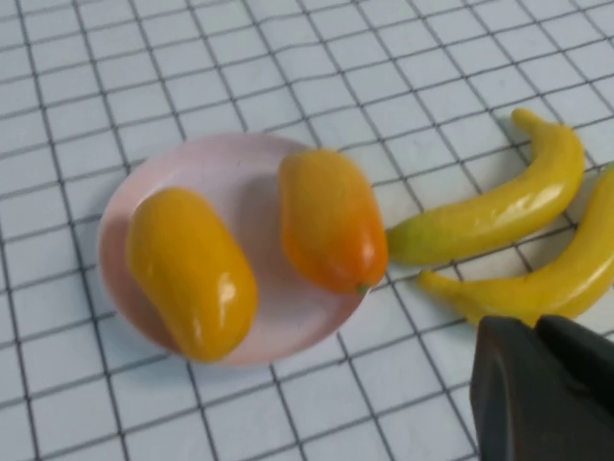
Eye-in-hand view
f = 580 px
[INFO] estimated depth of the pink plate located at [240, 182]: 16.6 in
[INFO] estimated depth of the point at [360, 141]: 17.6 in
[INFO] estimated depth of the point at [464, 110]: 18.2 in
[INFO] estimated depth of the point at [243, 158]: 16.9 in
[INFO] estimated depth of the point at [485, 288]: 14.0 in
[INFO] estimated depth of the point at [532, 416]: 3.0 in
